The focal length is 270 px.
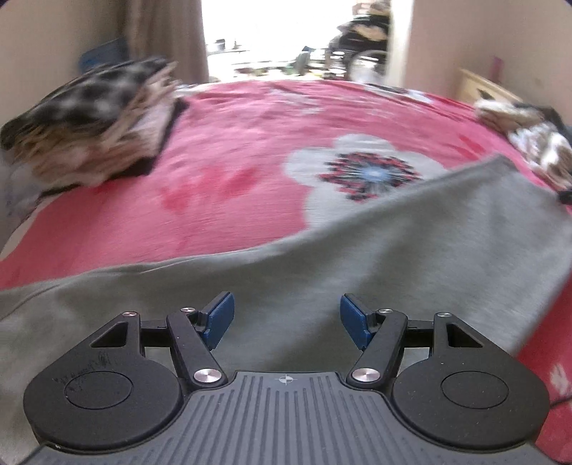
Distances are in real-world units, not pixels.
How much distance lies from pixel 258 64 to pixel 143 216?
2.49 meters

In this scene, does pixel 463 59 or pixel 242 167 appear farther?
pixel 463 59

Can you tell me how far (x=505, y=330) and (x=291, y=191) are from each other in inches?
9.99

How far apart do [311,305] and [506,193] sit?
0.34 metres

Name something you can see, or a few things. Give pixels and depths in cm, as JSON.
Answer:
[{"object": "brown curtain", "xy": [167, 39], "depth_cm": 108.6}, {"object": "pink blanket", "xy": [222, 200], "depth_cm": 28.7}, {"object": "bright doorway", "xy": [271, 32], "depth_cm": 188.3}]

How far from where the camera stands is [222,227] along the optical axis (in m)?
0.26

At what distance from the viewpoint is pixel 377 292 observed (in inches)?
7.34

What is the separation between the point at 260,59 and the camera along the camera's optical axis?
210.6 cm

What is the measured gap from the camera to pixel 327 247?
0.678ft

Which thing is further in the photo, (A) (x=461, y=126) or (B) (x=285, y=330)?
(A) (x=461, y=126)

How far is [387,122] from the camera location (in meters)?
0.46

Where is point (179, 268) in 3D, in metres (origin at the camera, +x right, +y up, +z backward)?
(-0.084, -0.025, -0.194)

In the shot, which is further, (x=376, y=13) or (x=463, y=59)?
(x=376, y=13)

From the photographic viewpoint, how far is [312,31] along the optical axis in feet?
6.09

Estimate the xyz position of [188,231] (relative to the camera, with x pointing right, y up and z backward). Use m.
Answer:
(-0.098, 0.004, -0.251)

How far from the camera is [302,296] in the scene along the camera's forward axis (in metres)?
0.18

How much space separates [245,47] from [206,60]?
586 mm

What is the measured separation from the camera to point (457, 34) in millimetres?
1020
